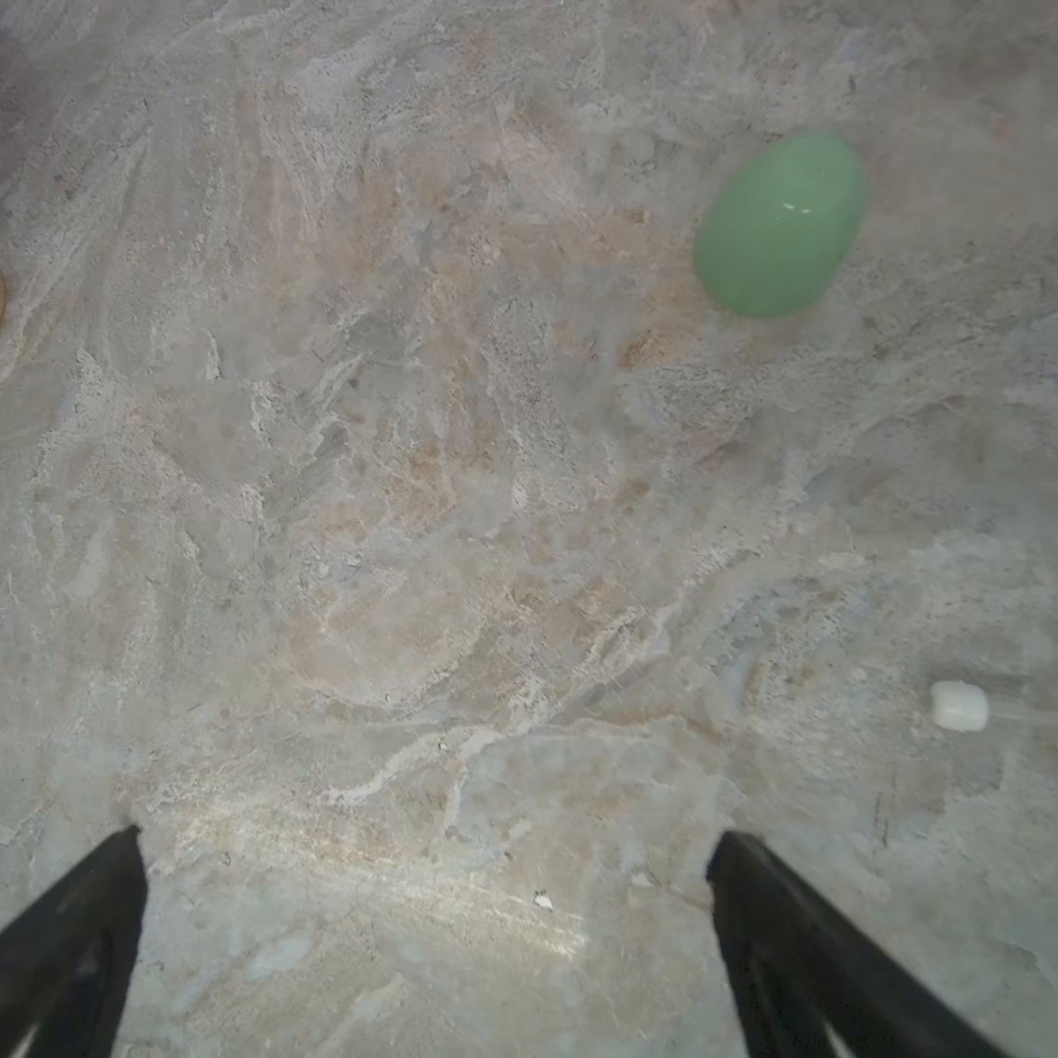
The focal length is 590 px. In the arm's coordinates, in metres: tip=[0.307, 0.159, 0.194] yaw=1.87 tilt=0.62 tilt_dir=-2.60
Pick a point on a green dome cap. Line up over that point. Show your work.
Green dome cap: at (782, 226)
Spot straight below the gripper: (515, 706)
Gap right in the picture ≈ 0.110 m
Gap up in the picture ≈ 0.180 m
Picture right, in the arm's axes = (cos(yaw), sin(yaw)) = (cos(1.87), sin(1.87)) = (-0.295, 0.956)
Picture up, in the arm's axes = (-sin(yaw), cos(yaw)) = (-0.956, -0.295)
Move = gap right · picture right + gap up · picture up = 0.110 · (-0.295, 0.956) + 0.180 · (-0.956, -0.295) = (-0.205, 0.052) m
Target = tip + move = (0.307, 0.159) + (-0.205, 0.052) = (0.102, 0.211) m
Distance to move = √((-0.205)² + 0.052²) = 0.211 m
Lined up before moving (within 0.02 m)? 0.211 ≥ 0.02, so no
